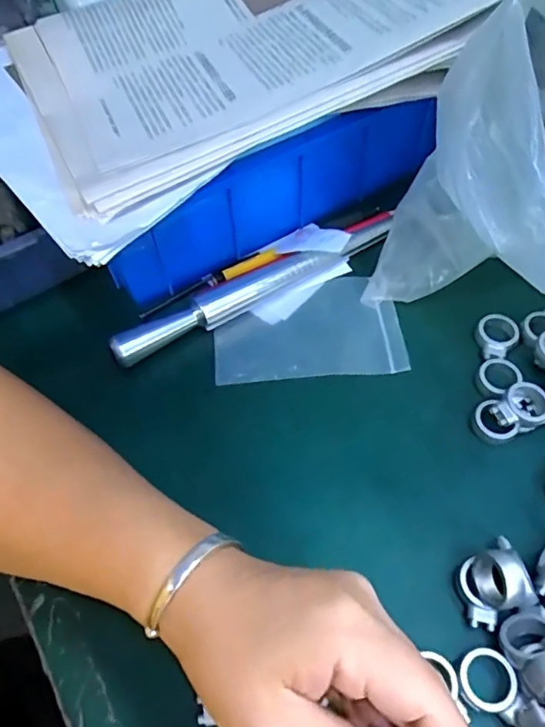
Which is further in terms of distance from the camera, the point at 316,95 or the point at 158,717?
the point at 316,95

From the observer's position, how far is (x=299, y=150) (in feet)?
1.16

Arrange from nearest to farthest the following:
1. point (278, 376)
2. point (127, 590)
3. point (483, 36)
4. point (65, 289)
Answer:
point (127, 590) < point (483, 36) < point (278, 376) < point (65, 289)

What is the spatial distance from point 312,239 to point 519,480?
0.21 metres

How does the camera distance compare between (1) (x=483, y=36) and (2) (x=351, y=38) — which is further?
(2) (x=351, y=38)

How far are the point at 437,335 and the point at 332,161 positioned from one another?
0.14m

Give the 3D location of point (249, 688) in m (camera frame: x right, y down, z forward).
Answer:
(-0.008, 0.114, 0.195)

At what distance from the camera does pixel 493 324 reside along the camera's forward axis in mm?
364

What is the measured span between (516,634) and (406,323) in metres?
0.19

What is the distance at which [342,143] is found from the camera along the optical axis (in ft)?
1.21

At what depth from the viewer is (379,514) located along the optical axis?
0.32 metres

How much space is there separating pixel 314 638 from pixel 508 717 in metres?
0.12

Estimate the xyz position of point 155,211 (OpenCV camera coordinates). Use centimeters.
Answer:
(-6.3, -8.2, 30.1)

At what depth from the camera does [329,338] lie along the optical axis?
0.37 meters

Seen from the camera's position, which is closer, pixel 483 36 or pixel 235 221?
pixel 483 36

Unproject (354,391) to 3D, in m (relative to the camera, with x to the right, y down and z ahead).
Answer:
(0.051, 0.018, 0.350)

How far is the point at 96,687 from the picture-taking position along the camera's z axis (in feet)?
0.88

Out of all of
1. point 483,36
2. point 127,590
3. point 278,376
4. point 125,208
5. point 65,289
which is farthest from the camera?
point 65,289

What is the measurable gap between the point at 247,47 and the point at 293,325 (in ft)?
0.59

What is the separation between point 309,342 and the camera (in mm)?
371

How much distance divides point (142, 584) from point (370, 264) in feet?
0.86

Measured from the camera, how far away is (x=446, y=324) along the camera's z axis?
371 millimetres

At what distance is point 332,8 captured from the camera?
0.36m
